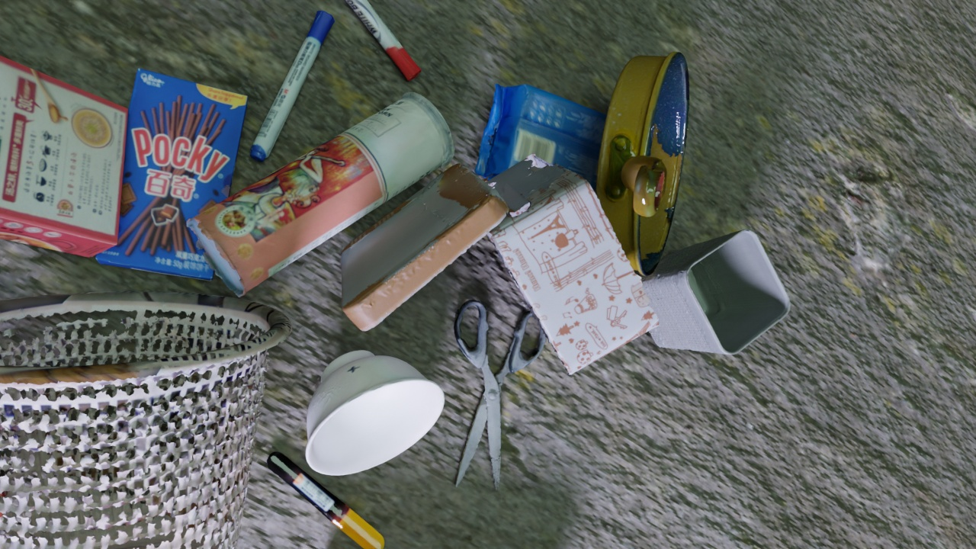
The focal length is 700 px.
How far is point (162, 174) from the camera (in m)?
0.548
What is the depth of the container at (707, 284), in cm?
67.2
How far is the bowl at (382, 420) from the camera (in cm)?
57.2
